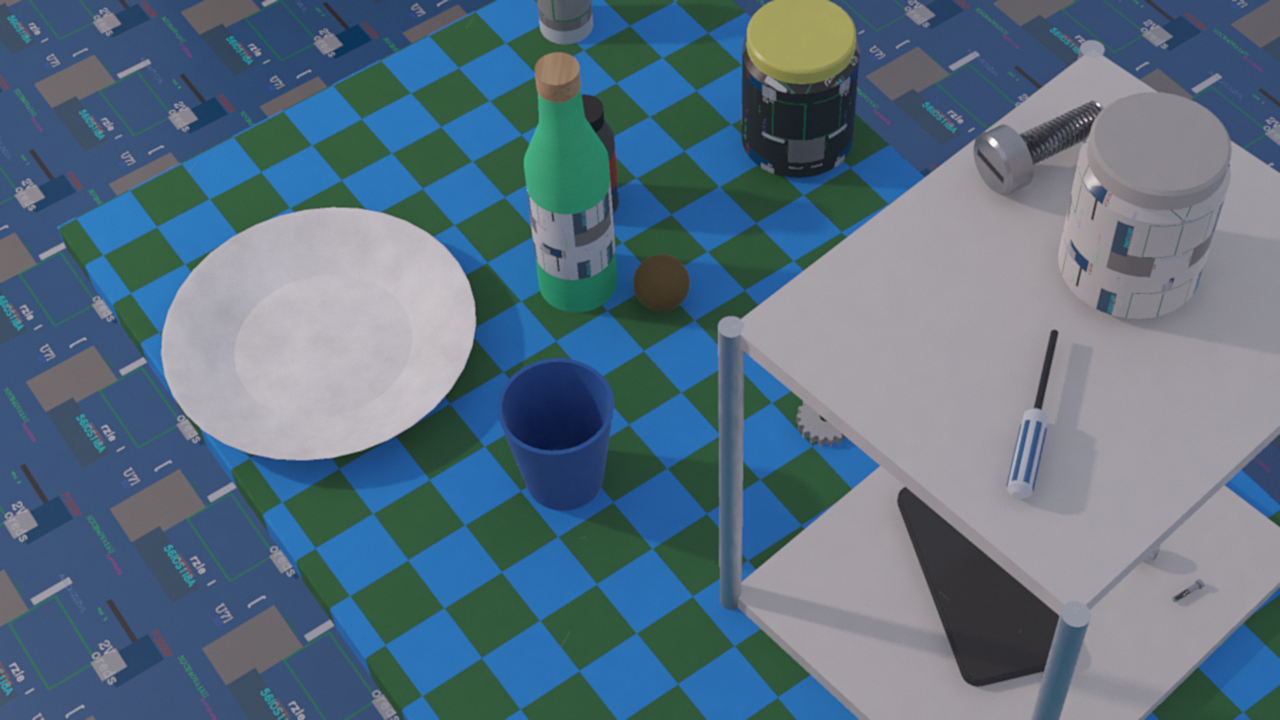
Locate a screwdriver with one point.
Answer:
[1031,435]

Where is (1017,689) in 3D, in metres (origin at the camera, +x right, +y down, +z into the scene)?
(0.245, 0.214, 1.300)

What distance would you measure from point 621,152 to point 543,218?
0.193 meters

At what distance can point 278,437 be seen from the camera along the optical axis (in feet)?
4.707

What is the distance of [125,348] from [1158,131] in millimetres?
1555

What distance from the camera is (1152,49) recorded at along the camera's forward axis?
2.544 m

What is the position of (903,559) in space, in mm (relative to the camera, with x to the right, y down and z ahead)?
(179, 136, 1359)

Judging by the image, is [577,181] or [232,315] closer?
[577,181]

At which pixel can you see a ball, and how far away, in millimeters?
(661, 283), 1474 millimeters

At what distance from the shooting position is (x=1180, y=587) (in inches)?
52.72

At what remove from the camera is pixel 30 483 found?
221.9cm

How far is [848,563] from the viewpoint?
135.9 cm

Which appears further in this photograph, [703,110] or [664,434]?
[703,110]

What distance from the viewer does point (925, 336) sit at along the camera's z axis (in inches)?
43.26

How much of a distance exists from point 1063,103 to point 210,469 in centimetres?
128.9

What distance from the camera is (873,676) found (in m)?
1.309

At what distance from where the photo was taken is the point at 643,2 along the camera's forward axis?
66.94 inches

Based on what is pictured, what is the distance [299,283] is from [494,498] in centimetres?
25.0
